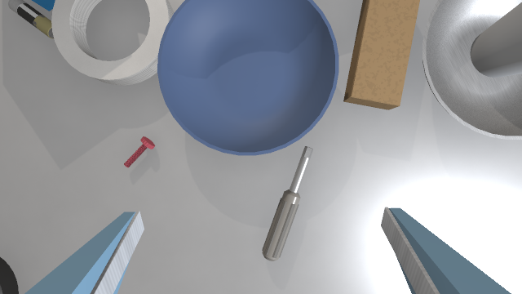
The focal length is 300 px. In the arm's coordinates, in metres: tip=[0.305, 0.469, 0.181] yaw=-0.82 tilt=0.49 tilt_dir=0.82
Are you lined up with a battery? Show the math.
Battery: pixel (32, 16)
Spot straight below the gripper: (268, 172)
Gap right in the picture ≈ -0.227 m
Gap up in the picture ≈ 0.153 m
Picture right, in the arm's axes = (cos(yaw), sin(yaw)) = (cos(-0.82), sin(-0.82)) = (0.682, -0.731)
Picture up, in the arm's axes = (-sin(yaw), cos(yaw)) = (0.731, 0.682)
Move = gap right × picture right + gap up × picture up = -0.227 × (0.682, -0.731) + 0.153 × (0.731, 0.682) = (-0.043, 0.270) m
Goal = tip + move = (0.305, 0.469) + (-0.043, 0.270) = (0.262, 0.739) m
Distance to move = √((-0.043)² + 0.270²) = 0.273 m
Lined up (within 0.02 m)? 0.273 ≥ 0.02, so no
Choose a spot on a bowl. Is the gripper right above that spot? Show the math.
Bowl: pixel (248, 72)
Spot straight below the gripper: (268, 172)
Gap right in the picture ≈ -0.018 m
Gap up in the picture ≈ 0.098 m
Picture right, in the arm's axes = (cos(yaw), sin(yaw)) = (cos(-0.82), sin(-0.82)) = (0.682, -0.731)
Picture up, in the arm's axes = (-sin(yaw), cos(yaw)) = (0.731, 0.682)
Move = gap right × picture right + gap up × picture up = -0.018 × (0.682, -0.731) + 0.098 × (0.731, 0.682) = (0.059, 0.080) m
Goal = tip + move = (0.305, 0.469) + (0.059, 0.080) = (0.364, 0.549) m
Distance to move = √(0.059² + 0.080²) = 0.099 m
Lined up (within 0.02 m)? 0.099 ≥ 0.02, so no
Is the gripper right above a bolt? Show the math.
Bolt: pixel (140, 150)
Spot straight below the gripper: (268, 172)
Gap right in the picture ≈ -0.123 m
Gap up in the picture ≈ 0.022 m
Picture right, in the arm's axes = (cos(yaw), sin(yaw)) = (cos(-0.82), sin(-0.82)) = (0.682, -0.731)
Picture up, in the arm's axes = (-sin(yaw), cos(yaw)) = (0.731, 0.682)
Move = gap right × picture right + gap up × picture up = -0.123 × (0.682, -0.731) + 0.022 × (0.731, 0.682) = (-0.068, 0.105) m
Goal = tip + move = (0.305, 0.469) + (-0.068, 0.105) = (0.237, 0.574) m
Distance to move = √((-0.068)² + 0.105²) = 0.125 m
Lined up (within 0.02 m)? 0.125 ≥ 0.02, so no
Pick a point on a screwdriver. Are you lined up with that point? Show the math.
Screwdriver: pixel (285, 211)
Spot straight below the gripper: (268, 172)
Gap right in the picture ≈ 0.016 m
Gap up in the picture ≈ -0.036 m
Picture right, in the arm's axes = (cos(yaw), sin(yaw)) = (cos(-0.82), sin(-0.82)) = (0.682, -0.731)
Picture up, in the arm's axes = (-sin(yaw), cos(yaw)) = (0.731, 0.682)
Move = gap right × picture right + gap up × picture up = 0.016 × (0.682, -0.731) + (-0.036) × (0.731, 0.682) = (-0.015, -0.036) m
Goal = tip + move = (0.305, 0.469) + (-0.015, -0.036) = (0.290, 0.433) m
Distance to move = √((-0.015)² + (-0.036)²) = 0.039 m
Lined up (within 0.02 m)? 0.039 ≥ 0.02, so no
